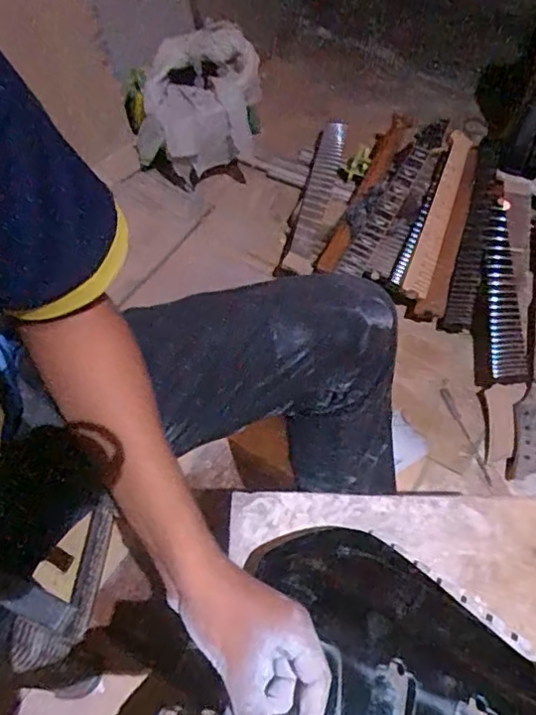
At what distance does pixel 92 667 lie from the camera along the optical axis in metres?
0.926

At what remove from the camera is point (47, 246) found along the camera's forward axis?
386 mm

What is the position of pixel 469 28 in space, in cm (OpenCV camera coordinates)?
(50.8, -83.2, 145.1)

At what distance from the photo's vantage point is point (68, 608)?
1.629 feet

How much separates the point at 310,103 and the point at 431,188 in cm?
59.1

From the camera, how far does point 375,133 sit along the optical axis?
62.56 inches

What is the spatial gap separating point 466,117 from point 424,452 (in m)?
1.017

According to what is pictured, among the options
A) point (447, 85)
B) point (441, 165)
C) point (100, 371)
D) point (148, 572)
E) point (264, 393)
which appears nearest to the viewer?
point (100, 371)

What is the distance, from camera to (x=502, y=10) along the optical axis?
1.337m

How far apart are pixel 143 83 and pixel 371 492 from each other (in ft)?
3.517

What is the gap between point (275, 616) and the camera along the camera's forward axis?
1.310 ft

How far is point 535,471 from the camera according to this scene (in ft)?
3.565

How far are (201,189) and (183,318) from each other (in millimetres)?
977

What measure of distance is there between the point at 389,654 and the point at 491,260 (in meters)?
0.964

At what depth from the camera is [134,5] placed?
1224mm

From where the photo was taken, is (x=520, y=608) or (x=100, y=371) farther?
(x=520, y=608)

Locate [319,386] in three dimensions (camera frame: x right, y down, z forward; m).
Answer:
(0.051, 0.029, 0.577)

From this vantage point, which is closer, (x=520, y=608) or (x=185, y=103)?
(x=520, y=608)

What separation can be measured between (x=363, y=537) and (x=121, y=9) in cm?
119.0

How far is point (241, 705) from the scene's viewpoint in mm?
376

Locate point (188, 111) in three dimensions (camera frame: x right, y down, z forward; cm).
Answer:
(-17.5, -53.9, 126.0)

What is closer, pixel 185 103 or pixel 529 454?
pixel 529 454

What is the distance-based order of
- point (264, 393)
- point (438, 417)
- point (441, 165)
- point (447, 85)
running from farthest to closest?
point (447, 85), point (441, 165), point (438, 417), point (264, 393)
